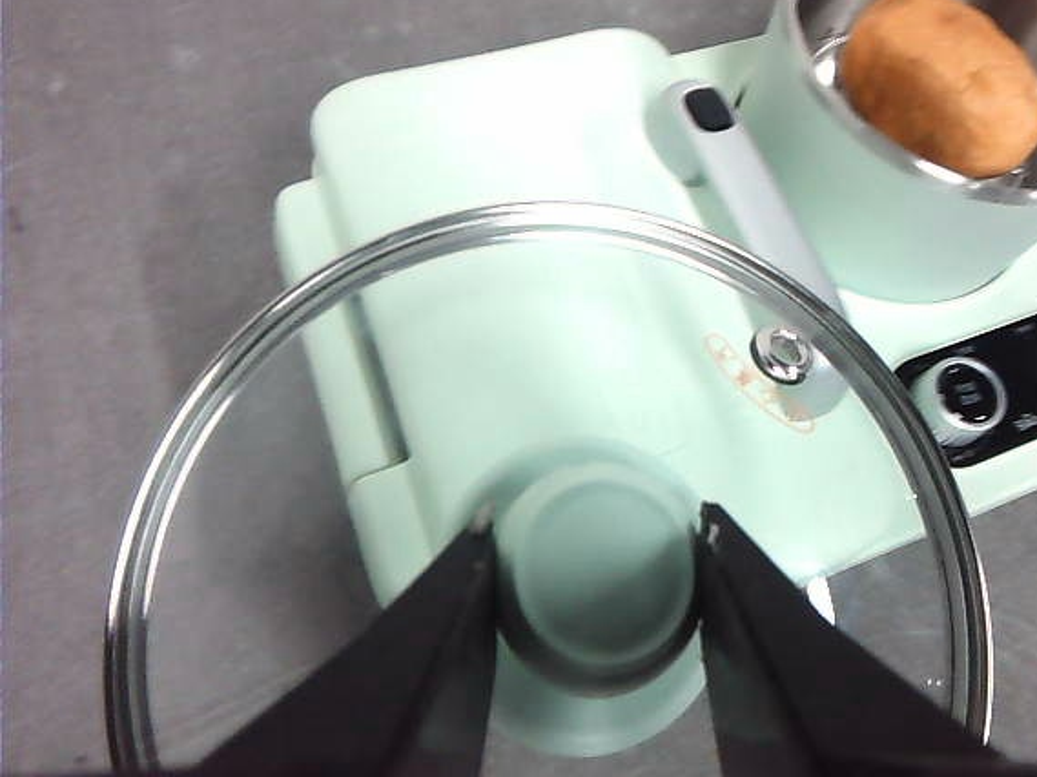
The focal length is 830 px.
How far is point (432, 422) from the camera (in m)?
0.292
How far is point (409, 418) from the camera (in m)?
0.295
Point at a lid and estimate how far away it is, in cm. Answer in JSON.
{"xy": [596, 376], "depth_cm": 30.6}
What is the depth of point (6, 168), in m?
0.410
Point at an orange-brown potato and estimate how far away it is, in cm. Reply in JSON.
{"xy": [934, 73], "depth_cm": 33.3}
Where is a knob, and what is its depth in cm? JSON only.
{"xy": [961, 398], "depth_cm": 33.6}
